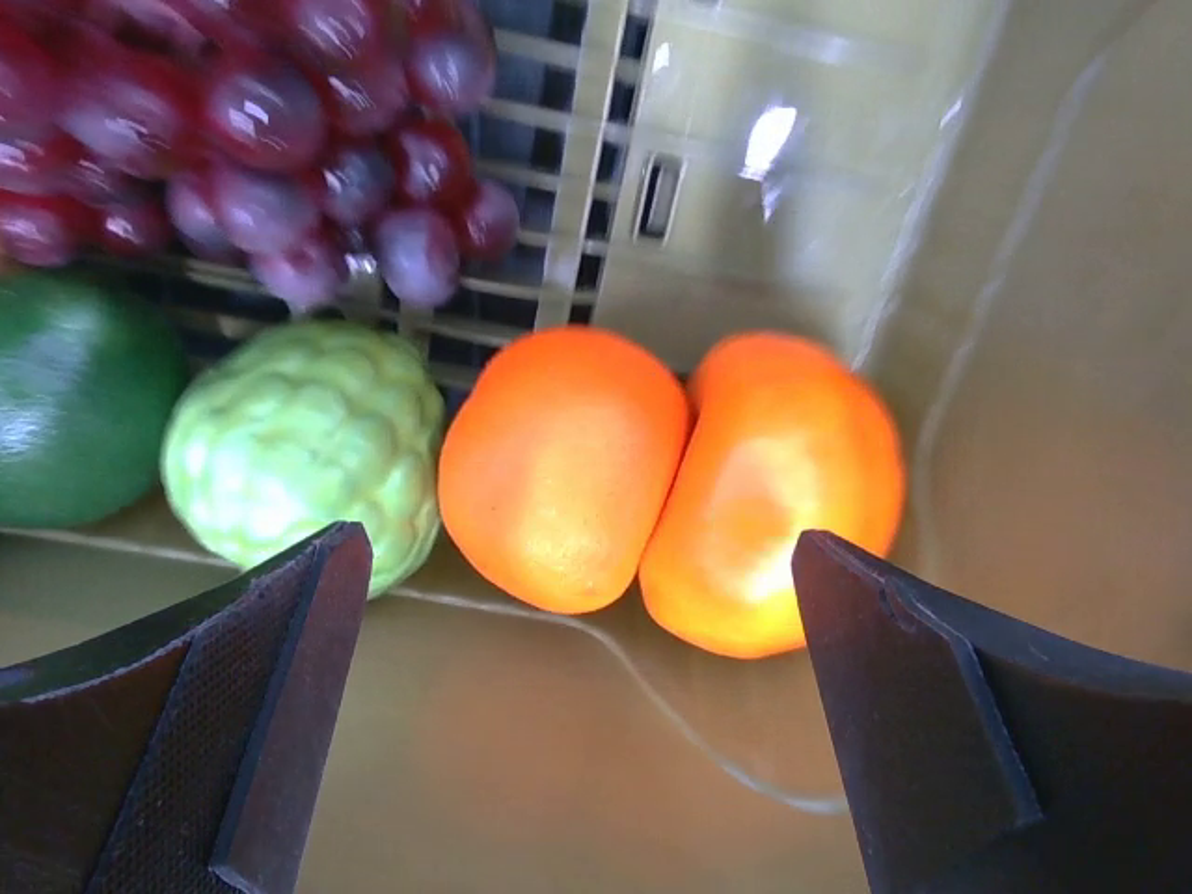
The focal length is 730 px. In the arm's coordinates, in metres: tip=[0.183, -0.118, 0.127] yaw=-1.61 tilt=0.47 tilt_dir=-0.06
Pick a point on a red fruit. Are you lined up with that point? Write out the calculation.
Red fruit: at (429, 149)
Spot straight below the gripper: (581, 477)
Offset right in the picture ≈ -0.035 m
Offset up in the picture ≈ 0.074 m
Picture right, in the arm's axes = (cos(yaw), sin(yaw)) = (cos(-1.61), sin(-1.61)) = (-0.039, -0.999)
Picture up, in the arm's axes = (-sin(yaw), cos(yaw)) = (0.999, -0.039)
Move = offset right × picture right + offset up × picture up = -0.035 × (-0.039, -0.999) + 0.074 × (0.999, -0.039) = (0.075, 0.032) m
New position = tip + move = (0.183, -0.118) + (0.075, 0.032) = (0.258, -0.086) m
Distance to move = √(0.075² + 0.032²) = 0.082 m
Lined up (within 0.02 m)? 0.082 ≥ 0.02, so no
